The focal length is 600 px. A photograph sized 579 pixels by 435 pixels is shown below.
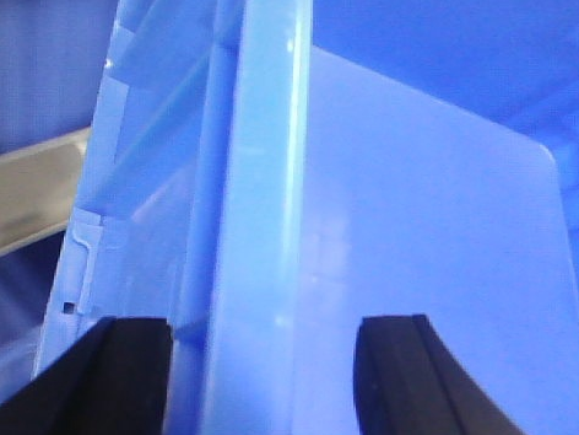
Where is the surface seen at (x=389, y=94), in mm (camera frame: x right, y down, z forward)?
(58, -71, 348)

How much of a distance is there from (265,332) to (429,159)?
27.3 centimetres

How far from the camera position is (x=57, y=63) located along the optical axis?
40.7 cm

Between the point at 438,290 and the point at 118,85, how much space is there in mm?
191

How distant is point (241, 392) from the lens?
0.324ft

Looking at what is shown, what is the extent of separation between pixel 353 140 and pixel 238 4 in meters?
0.230

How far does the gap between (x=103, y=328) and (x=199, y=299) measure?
0.021 metres

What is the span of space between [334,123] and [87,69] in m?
0.213

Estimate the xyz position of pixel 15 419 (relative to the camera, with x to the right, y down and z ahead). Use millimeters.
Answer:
(-34, 25, 75)

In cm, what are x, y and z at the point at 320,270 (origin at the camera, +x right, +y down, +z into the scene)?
(1.5, 2.6, 29.5)

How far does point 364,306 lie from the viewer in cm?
30.1

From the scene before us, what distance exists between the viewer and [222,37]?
12.0cm

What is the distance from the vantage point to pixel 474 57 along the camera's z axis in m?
0.320

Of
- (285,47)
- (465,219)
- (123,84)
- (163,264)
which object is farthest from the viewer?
(465,219)

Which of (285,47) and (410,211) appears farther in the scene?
(410,211)

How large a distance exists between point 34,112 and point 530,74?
0.336 m

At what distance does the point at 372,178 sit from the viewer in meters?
0.333

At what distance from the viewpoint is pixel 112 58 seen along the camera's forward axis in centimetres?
25.1

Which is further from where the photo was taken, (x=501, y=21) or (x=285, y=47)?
(x=501, y=21)

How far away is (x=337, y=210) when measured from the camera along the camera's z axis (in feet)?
1.047

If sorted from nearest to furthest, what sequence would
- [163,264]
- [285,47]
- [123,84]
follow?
[285,47], [163,264], [123,84]

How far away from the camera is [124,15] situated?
0.263 metres

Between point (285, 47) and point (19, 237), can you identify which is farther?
point (19, 237)
